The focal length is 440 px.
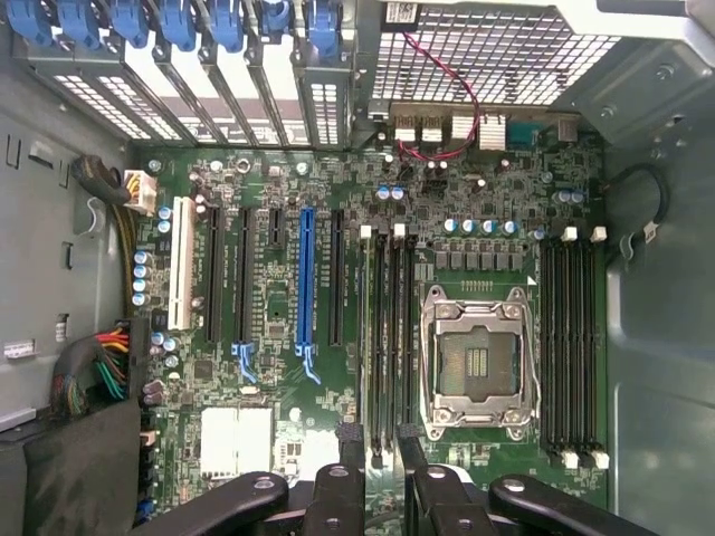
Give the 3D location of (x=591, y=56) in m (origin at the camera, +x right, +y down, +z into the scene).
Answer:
(0.117, -0.108, 0.217)

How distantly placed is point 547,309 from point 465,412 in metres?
0.091

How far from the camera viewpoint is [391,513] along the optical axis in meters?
0.289

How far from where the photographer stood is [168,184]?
0.301 metres

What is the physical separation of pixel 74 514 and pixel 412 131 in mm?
283

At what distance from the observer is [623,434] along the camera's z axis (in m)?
0.287

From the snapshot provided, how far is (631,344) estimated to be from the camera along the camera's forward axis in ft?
0.932

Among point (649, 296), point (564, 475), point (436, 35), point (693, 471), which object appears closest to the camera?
point (436, 35)

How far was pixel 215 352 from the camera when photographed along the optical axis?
29.6cm

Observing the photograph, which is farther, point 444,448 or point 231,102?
point 444,448

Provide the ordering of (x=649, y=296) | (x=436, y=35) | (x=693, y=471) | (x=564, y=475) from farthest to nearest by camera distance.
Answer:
1. (x=564, y=475)
2. (x=649, y=296)
3. (x=693, y=471)
4. (x=436, y=35)

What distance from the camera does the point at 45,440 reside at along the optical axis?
0.186 meters

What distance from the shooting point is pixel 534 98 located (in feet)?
0.878

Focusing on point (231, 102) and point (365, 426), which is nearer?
point (231, 102)

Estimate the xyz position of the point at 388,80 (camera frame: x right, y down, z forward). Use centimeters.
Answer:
(1.8, -10.9, 24.9)

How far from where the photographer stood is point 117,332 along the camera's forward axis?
0.267m

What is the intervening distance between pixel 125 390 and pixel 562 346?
28.7 centimetres

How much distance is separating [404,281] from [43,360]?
0.692 feet

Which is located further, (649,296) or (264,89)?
(649,296)

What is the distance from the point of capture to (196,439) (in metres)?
0.292

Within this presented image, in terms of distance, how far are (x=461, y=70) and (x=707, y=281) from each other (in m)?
0.170

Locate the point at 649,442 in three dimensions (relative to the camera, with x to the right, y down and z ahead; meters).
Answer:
(0.177, 0.103, 0.263)

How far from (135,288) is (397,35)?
0.723 ft
